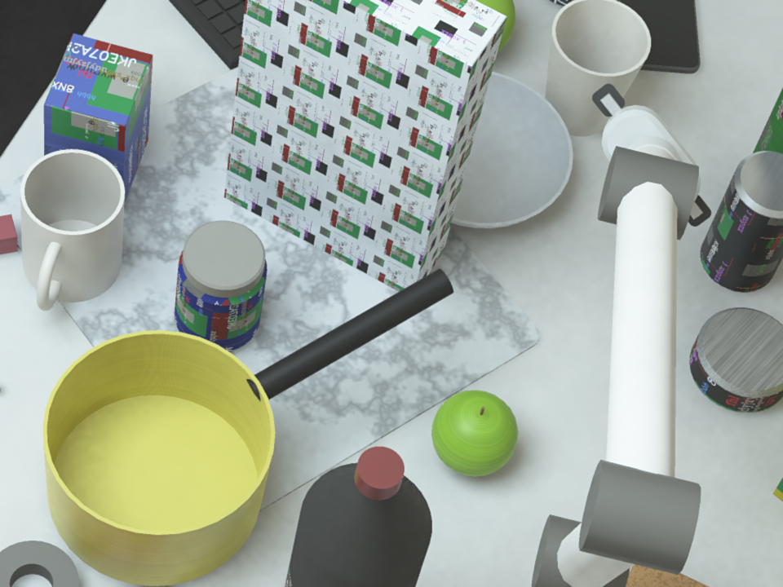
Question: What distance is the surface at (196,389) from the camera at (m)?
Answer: 1.72m.

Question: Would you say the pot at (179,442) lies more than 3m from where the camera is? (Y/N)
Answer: N

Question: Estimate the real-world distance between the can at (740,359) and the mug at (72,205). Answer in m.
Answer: Close to 0.56m.

